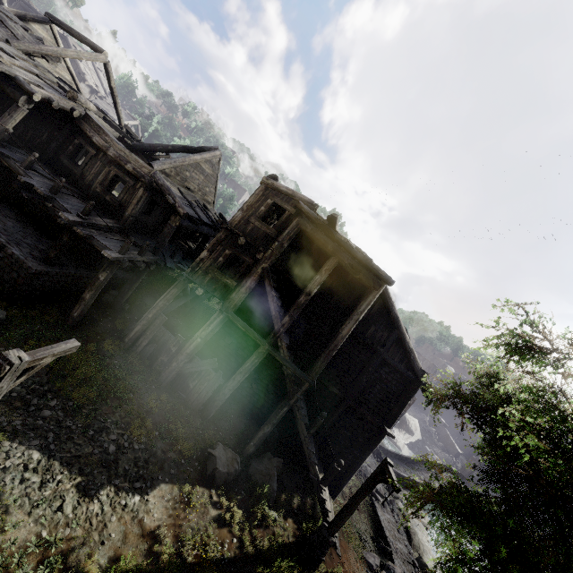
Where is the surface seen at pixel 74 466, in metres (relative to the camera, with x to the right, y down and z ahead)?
(-5.94, 5.06, 8.04)

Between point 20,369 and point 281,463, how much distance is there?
10.9 meters

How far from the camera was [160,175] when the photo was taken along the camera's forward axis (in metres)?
13.6

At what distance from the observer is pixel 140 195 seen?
13.4 meters

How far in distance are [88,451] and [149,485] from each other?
2.13 meters

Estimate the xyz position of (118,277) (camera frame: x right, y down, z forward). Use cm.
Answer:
(-882, -49, 1505)

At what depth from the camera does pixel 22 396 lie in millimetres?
8531

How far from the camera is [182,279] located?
1205 cm

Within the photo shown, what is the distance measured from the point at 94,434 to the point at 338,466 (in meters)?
9.48

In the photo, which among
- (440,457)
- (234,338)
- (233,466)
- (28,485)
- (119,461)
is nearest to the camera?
(28,485)

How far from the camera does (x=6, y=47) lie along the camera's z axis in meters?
13.1

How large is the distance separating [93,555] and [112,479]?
1.75 metres

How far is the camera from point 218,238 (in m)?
12.3

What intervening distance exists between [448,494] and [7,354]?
33.8 ft

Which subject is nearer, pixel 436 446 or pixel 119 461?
pixel 119 461

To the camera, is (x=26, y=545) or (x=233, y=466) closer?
(x=26, y=545)

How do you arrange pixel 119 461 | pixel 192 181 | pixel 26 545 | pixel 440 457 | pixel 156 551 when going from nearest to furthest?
pixel 26 545 → pixel 156 551 → pixel 119 461 → pixel 192 181 → pixel 440 457

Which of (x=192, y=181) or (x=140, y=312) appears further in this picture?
(x=192, y=181)

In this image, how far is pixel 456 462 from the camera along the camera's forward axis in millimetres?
48312

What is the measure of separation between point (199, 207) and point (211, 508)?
48.9 ft

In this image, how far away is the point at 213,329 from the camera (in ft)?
40.1

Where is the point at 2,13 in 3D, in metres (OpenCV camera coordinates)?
(-15.25, -14.62, 15.37)

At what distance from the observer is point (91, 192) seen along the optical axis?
13.6 meters
